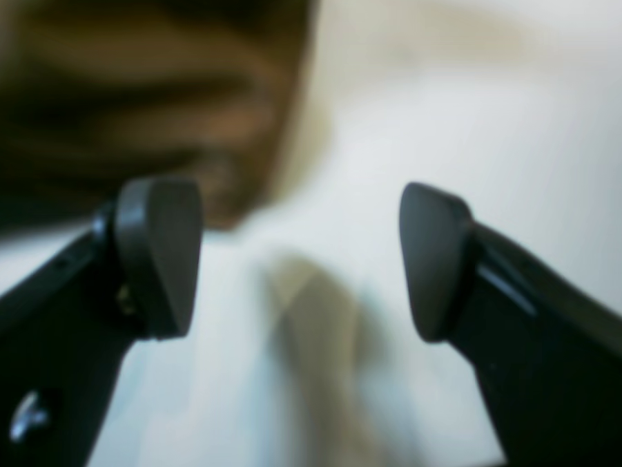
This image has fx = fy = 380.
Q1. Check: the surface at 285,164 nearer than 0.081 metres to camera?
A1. nope

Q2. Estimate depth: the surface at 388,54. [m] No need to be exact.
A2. approximately 0.16 metres

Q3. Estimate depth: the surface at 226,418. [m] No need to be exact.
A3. approximately 0.13 metres

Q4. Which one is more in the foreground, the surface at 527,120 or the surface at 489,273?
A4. the surface at 489,273

